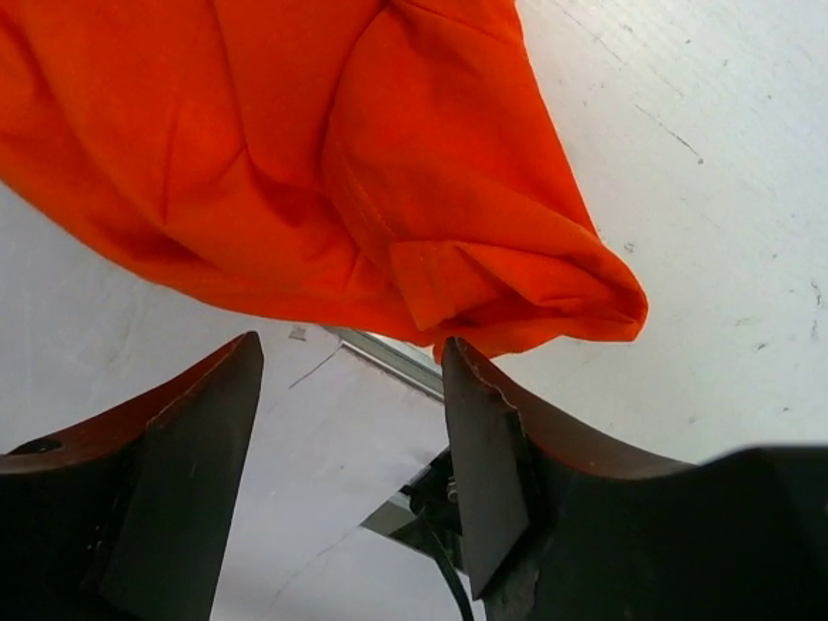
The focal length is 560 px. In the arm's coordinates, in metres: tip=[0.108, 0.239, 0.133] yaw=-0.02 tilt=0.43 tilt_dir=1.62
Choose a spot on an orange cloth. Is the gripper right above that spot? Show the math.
Orange cloth: at (299, 131)
Where the gripper would land: (366, 234)
Error right in the picture ≈ -0.029 m
Error up in the picture ≈ 0.037 m
Picture right, in the arm's axes = (cos(yaw), sin(yaw)) = (cos(-0.02), sin(-0.02)) = (1.000, -0.020)
Picture up, in the arm's axes = (-sin(yaw), cos(yaw)) = (0.020, 1.000)
Move = error right × picture right + error up × picture up = -0.029 × (1.000, -0.020) + 0.037 × (0.020, 1.000) = (-0.028, 0.038) m
New position = tip + move = (0.108, 0.239) + (-0.028, 0.038) = (0.080, 0.277) m
Length of the move = √((-0.028)² + 0.038²) = 0.047 m
Lined up (within 0.02 m)? 0.047 ≥ 0.02, so no
